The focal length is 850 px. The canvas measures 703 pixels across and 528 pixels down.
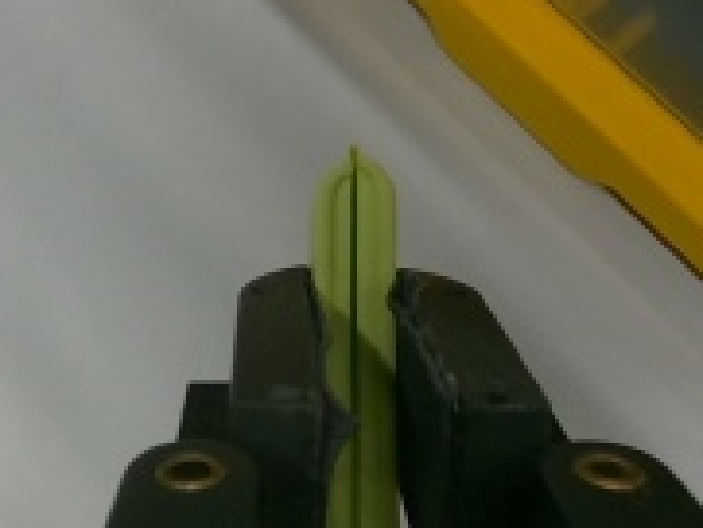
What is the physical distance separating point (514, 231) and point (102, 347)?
0.342 feet

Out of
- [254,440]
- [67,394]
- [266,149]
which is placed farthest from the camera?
[266,149]

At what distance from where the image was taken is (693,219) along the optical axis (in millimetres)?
194

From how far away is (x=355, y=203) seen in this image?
8.6cm

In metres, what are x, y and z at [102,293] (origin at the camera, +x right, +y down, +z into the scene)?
(-0.059, 0.007, 0.197)

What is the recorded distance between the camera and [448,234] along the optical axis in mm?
212

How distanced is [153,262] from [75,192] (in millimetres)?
26

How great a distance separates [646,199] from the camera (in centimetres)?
20.2

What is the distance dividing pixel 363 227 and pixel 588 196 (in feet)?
0.476

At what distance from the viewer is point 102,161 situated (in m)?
0.206

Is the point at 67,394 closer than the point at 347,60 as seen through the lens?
Yes

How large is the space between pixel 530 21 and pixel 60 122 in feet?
0.380

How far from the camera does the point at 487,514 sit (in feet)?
0.228

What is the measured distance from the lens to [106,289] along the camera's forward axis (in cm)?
19.8

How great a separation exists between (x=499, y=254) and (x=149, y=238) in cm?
8.6

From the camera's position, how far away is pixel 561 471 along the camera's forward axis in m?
0.065

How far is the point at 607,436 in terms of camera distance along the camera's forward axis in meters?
0.204

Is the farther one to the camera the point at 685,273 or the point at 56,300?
the point at 685,273

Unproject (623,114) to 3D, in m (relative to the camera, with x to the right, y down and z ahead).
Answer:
(0.061, -0.034, 0.197)

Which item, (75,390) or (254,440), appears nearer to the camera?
(254,440)

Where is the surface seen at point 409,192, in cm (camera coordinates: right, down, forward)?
(1.4, -1.8, 21.4)

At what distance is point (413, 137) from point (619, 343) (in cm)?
7.1

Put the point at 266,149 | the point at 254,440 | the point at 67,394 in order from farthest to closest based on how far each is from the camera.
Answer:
the point at 266,149 > the point at 67,394 > the point at 254,440
